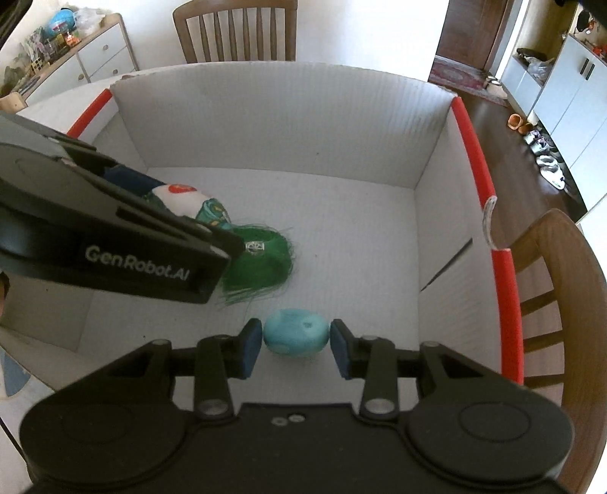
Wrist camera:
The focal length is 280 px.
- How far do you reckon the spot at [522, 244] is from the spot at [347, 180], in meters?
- Approximately 0.244 m.
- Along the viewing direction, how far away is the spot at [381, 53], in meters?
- Approximately 0.776 m.
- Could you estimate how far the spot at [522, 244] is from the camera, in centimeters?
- Approximately 26.8 cm.
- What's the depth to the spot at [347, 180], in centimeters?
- Approximately 23.1 cm.
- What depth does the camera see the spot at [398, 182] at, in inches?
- Approximately 8.8 in.
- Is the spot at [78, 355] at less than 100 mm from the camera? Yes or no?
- No.
